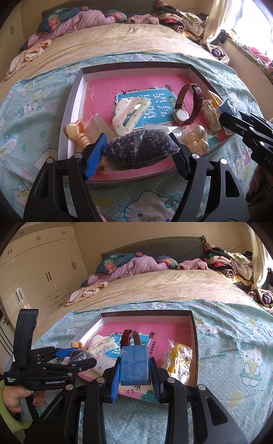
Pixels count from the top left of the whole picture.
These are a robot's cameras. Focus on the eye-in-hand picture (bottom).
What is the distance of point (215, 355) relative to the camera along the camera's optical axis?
0.159 metres

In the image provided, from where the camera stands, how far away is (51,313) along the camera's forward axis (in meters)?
1.634

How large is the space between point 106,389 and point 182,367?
0.339 feet

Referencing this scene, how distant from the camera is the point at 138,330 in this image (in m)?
0.281

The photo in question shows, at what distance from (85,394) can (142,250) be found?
6.991ft

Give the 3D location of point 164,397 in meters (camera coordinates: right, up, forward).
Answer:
(0.020, -0.044, 0.062)

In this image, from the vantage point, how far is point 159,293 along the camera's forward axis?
18.77 inches

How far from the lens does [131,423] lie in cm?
11.9

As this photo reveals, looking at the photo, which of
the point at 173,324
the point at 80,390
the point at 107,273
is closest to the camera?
the point at 80,390

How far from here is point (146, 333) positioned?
263 mm

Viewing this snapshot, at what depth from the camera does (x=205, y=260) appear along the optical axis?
3.603ft

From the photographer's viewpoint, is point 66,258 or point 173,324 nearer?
point 173,324

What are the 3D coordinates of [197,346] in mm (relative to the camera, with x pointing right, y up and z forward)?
(103, -19, 151)

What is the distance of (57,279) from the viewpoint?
1575 mm

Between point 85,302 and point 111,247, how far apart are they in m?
1.956

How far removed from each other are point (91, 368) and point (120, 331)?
137mm

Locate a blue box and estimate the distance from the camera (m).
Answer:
[134,363], 0.101 m

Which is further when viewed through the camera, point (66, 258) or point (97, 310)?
point (66, 258)
